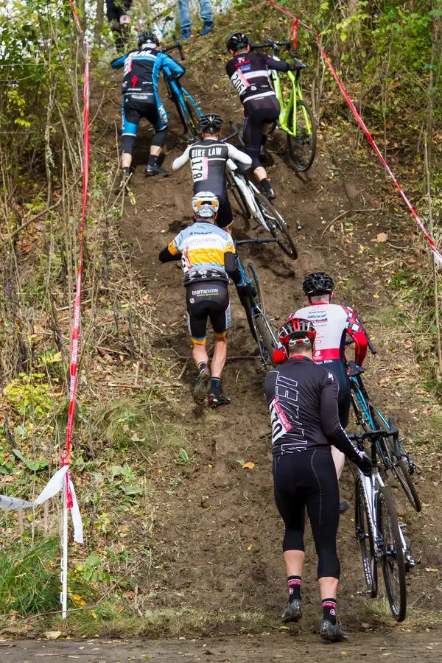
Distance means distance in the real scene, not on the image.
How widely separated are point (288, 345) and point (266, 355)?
6408 mm

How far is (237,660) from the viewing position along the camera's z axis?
366 inches

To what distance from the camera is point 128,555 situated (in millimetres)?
13703

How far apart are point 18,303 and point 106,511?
4333 mm

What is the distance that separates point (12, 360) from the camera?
1752 centimetres

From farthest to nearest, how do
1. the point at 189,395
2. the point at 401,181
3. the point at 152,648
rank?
the point at 401,181
the point at 189,395
the point at 152,648

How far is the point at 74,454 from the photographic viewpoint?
1567 centimetres

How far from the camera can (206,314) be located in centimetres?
1678

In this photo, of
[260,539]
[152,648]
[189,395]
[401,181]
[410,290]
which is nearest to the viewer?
[152,648]

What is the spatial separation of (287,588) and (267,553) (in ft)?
2.59

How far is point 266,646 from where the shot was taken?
33.6ft

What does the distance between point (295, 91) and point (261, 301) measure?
22.0ft

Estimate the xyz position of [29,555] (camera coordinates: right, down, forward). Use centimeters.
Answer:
(-146, 172, 1247)

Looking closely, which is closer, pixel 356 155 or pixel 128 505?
pixel 128 505

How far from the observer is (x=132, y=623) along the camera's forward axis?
11.5 m

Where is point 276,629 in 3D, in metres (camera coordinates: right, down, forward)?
(0.39, 2.08, 11.36)

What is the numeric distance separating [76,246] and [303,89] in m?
10.2

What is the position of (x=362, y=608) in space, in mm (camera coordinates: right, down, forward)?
(1067, 2086, 12258)

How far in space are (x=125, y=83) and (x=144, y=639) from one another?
14.0 meters

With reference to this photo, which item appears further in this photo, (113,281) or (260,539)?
(113,281)

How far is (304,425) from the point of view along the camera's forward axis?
35.7 ft

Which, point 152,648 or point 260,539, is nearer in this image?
point 152,648

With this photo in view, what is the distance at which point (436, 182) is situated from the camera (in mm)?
24516
